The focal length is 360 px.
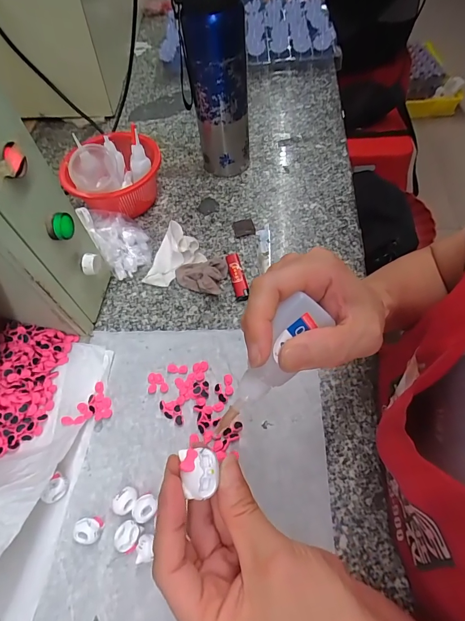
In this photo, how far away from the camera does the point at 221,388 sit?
414 millimetres

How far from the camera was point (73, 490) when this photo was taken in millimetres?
371

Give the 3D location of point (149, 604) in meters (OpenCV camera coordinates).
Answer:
(-0.073, 0.259, 0.316)

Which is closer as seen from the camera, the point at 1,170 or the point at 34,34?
the point at 1,170

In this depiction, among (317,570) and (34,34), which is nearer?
(317,570)

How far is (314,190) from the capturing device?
0.579 metres

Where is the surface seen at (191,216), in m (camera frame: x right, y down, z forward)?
(-0.065, -0.149, 0.569)

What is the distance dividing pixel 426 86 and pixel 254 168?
1.718m

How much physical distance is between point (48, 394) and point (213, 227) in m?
0.323

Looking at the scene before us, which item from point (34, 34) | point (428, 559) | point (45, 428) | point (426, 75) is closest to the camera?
point (428, 559)

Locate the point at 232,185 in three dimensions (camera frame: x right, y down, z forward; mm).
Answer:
(0, -210, 600)

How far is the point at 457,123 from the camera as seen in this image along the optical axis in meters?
1.771

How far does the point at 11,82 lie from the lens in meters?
0.665

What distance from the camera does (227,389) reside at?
415 millimetres

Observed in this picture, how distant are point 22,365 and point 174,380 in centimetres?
17.4

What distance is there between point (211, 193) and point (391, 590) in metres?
0.552

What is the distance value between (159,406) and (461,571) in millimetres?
301

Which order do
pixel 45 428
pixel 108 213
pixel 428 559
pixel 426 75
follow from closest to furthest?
pixel 428 559 < pixel 45 428 < pixel 108 213 < pixel 426 75

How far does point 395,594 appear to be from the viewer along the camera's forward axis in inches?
12.29

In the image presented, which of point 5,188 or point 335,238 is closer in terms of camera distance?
point 5,188

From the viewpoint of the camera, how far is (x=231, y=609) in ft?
0.544

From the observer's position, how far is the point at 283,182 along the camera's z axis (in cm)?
59.4

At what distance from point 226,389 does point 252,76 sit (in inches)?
26.99
